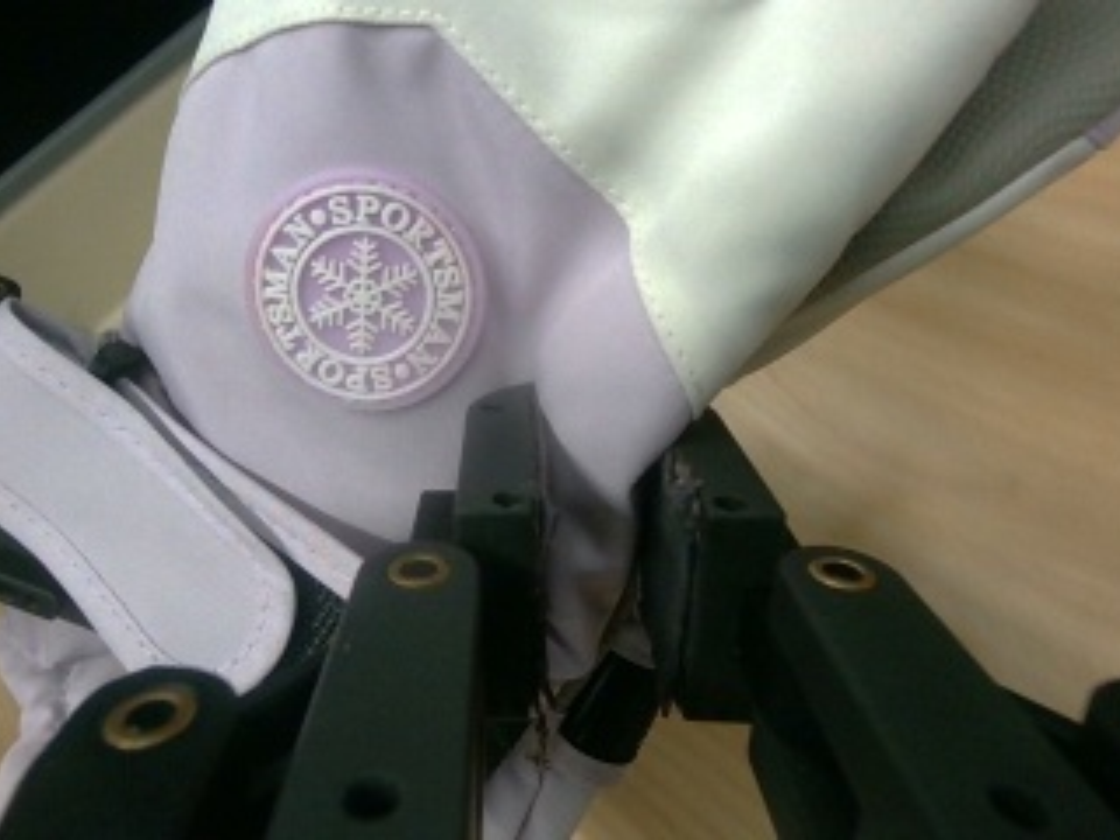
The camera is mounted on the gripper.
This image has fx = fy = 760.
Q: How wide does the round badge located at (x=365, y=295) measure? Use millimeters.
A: 27 mm
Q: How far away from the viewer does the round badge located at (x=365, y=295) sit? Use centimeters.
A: 9.2 cm
